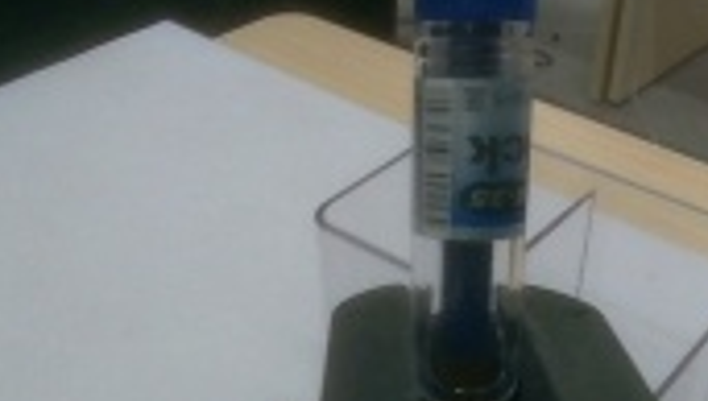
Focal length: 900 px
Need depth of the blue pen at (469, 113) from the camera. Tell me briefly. Approximately 7.9 cm.
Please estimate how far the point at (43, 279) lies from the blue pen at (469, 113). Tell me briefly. 31.4 cm
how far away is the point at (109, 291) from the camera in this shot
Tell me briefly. Its depth is about 35.3 cm.
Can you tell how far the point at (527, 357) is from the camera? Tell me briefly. Looks like 8.2 cm.
